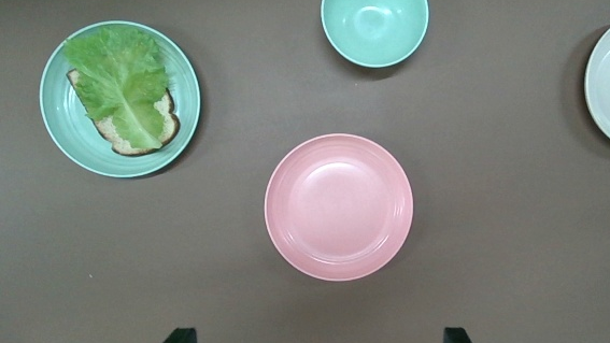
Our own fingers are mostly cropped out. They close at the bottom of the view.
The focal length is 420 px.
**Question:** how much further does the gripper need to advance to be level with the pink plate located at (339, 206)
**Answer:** 408 mm

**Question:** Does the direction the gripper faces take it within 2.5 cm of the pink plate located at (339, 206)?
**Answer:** Yes

